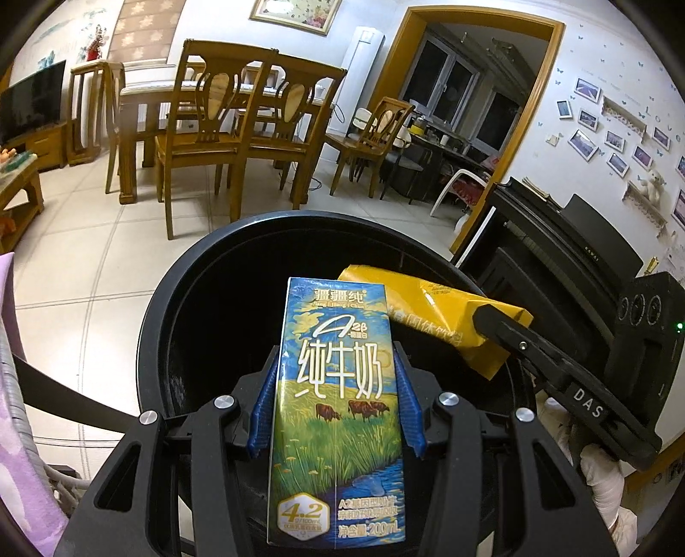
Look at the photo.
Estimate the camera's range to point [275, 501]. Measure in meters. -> Approx. 0.070 m
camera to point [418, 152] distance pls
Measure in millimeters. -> Approx. 2517 mm
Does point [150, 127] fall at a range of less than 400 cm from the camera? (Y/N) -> Y
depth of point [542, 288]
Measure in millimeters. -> Approx. 1056 mm
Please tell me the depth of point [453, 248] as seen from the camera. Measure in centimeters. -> Approx. 219.4 cm
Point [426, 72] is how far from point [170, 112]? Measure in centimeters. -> Approx. 393.4 cm
